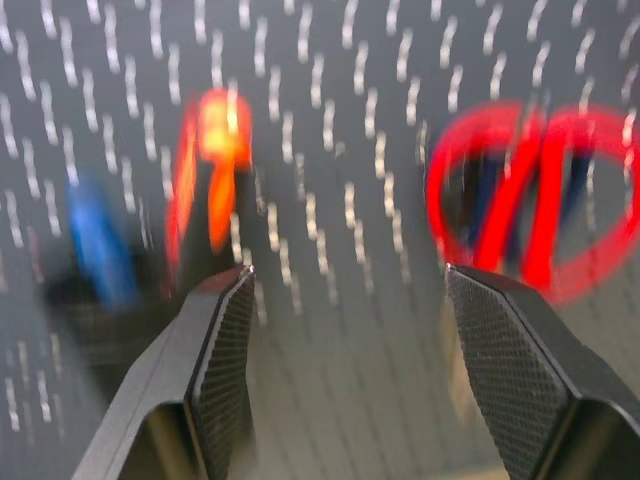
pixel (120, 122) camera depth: 196 mm
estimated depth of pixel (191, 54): 188 mm
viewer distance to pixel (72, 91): 191 mm
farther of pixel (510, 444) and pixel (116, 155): pixel (116, 155)
